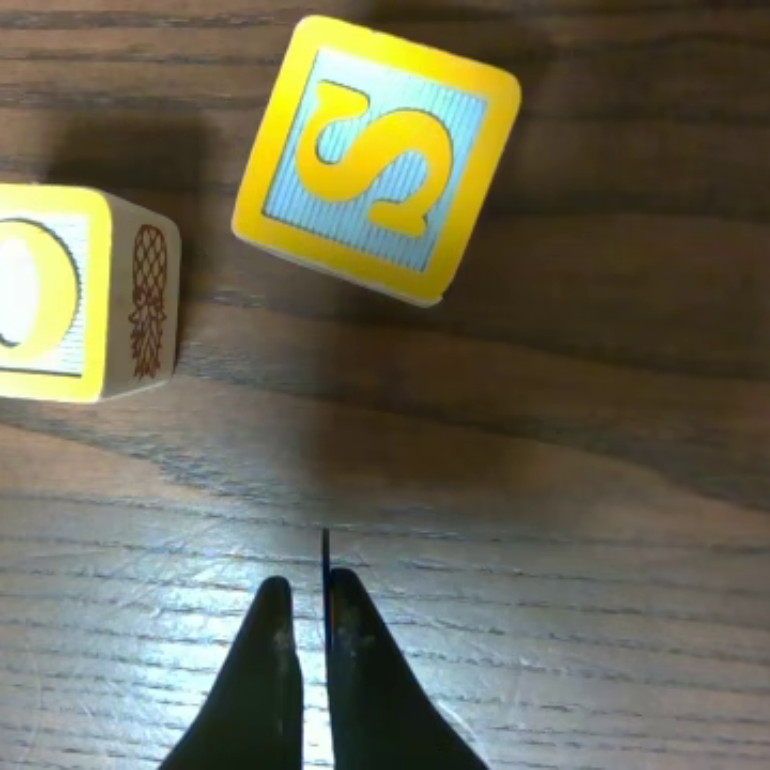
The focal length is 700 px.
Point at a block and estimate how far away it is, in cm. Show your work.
Position in the image: (388, 120)
Endpoints: (335, 271), (414, 45)
Apparent size = sqrt((414 - 335)**2 + (271 - 45)**2) = 239 px
Real size ~ 2.9 cm
Distance = focal length * real size / apparent size = 700 * 2.9 / 239 = 8.5 cm
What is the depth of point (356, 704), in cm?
6.2
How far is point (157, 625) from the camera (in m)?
0.130
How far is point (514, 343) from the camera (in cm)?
11.6
